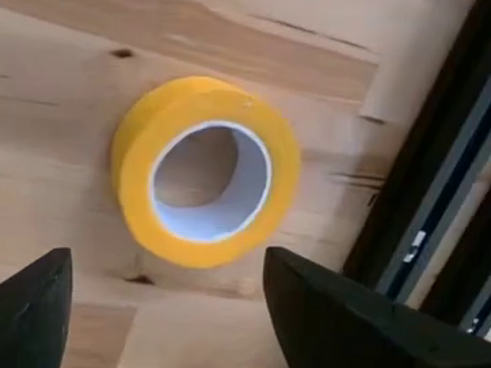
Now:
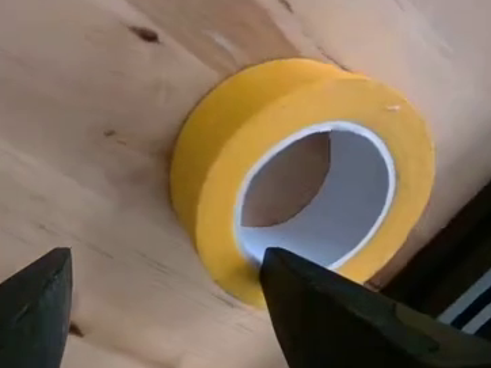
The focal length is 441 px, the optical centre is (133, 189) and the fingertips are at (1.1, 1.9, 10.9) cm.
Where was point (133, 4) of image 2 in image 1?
[108, 37]
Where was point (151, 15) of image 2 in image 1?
[121, 39]
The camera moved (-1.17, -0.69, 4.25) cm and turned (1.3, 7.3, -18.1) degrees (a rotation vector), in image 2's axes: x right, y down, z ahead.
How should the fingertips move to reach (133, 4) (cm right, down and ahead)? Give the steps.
Same point in image 1: (108, 37)
Lens distortion: small
With the camera's turn undone = (108, 37) rotated by (-1.3, -7.3, 18.1) degrees = (100, 38)
Parallax in y = 38 - 4 = 34 px
Pixels from centre = 38 - 189 = -151 px
Depth = (focal length * move down - pixels from centre * move ahead) / parallax = (441 * (-0.69) - (-151) * 4.25) / 34 = (-304.29 - (-641.75)) / 34 = 337.46 / 34 = 9.9 cm
Right of the camera = (x - centre x) * depth / focal length = (133 - 133) * 9.9 / 441 = 0.0 cm
Down from the camera = (y - centre y) * depth / focal length = (4 - 189) * 9.9 / 441 = -4.2 cm
From the fingertips = (right, down, depth) - fingertips = (0.0, -4.2, 9.9) - (1.1, 1.9, 10.9) = (-1.1, -6.1, -1.0) cm
Between the fingers? no
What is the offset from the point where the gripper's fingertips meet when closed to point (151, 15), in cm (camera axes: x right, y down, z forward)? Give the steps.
Same point in image 1: (121, 39)
Lens distortion: small
With the camera's turn undone = (121, 39) rotated by (-1.3, -7.3, 18.1) degrees = (111, 44)
Parallax in x = 111 - 151 = -40 px
Pixels from centre = 111 - 133 = -22 px
Depth = (focal length * move right - pixels from centre * move ahead) / parallax = (441 * (-1.17) - (-22) * 4.25) / (-40) = (-515.97 - (-93.5)) / (-40) = -422.47 / (-40) = 10.6 cm
Right of the camera = (x - centre x) * depth / focal length = (151 - 133) * 10.6 / 441 = 0.4 cm
Down from the camera = (y - centre y) * depth / focal length = (15 - 189) * 10.6 / 441 = -4.2 cm
From the fingertips = (right, down, depth) - fingertips = (0.4, -4.2, 10.6) - (1.1, 1.9, 10.9) = (-0.7, -6.1, -0.3) cm
Between the fingers? no
